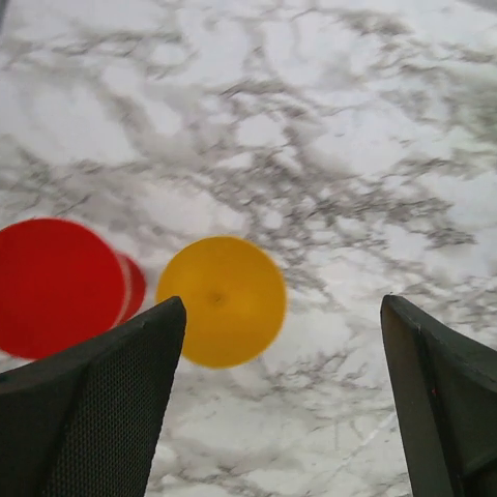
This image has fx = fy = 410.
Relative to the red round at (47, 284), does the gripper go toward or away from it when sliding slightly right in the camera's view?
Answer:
Away from
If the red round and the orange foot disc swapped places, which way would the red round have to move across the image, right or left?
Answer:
Right
